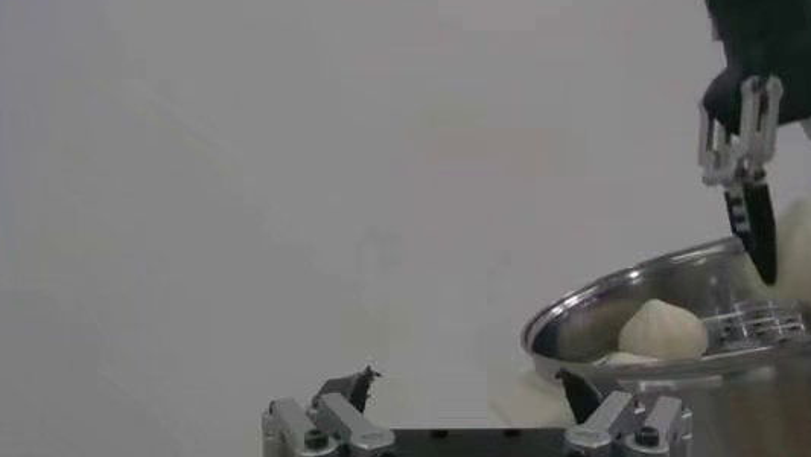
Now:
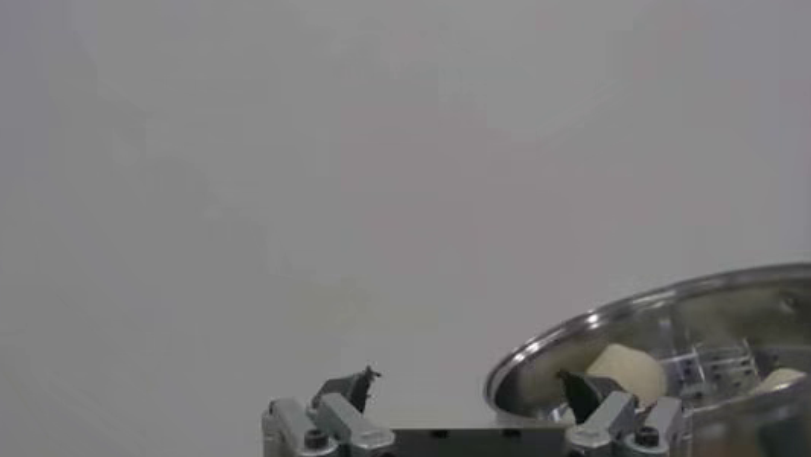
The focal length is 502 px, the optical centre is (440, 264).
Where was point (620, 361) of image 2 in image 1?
[658, 319]
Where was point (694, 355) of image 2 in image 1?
[737, 314]
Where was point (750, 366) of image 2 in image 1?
[797, 323]
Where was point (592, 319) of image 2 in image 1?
[633, 274]
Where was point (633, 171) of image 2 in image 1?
[676, 130]
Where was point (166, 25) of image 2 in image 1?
out of view
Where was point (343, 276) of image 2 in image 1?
[377, 231]
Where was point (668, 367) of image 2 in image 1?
[710, 325]
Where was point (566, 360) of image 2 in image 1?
[603, 316]
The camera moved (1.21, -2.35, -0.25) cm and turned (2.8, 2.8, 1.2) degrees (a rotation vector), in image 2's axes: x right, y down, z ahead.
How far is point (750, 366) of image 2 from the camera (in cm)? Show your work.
Same point in image 1: (797, 323)
Lens distortion: small
Without the rotation = (797, 323) rotated by (-2.8, -2.8, -1.2) degrees = (765, 339)
Disparity in y = 339 − 366 = -27 px
Pixels from centre = 339 − 264 = 75 px
Depth = (focal length × move down − pixels from centre × move ahead) ÷ disparity = (502 × (-2.35) − 75 × (-0.25)) ÷ (-27) = (-1179.7 − (-18.75)) ÷ (-27) = -1160.95 ÷ (-27) = 43.0 cm
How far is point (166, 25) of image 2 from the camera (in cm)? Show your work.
Same point in image 1: out of view, so can't triangulate
Depth by eye ≈ 58.9 cm
